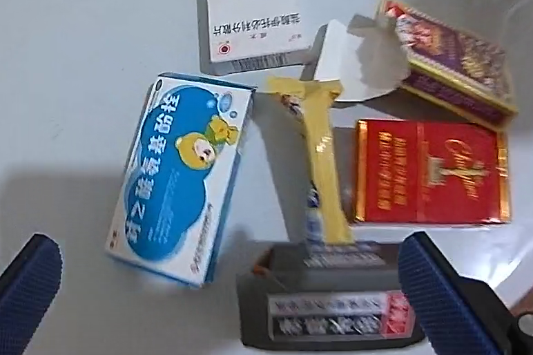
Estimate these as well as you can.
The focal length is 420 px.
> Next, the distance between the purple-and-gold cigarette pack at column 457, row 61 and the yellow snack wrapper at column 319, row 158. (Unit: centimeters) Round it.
I'd say 9 cm.
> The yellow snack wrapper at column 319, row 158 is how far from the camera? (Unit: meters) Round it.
I'd say 0.20 m.
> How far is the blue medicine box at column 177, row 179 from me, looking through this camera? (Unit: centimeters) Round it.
I'd say 23 cm.
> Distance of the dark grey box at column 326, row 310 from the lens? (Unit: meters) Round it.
Roughly 0.18 m.
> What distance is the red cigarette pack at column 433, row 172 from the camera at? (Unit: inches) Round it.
8 in from the camera.
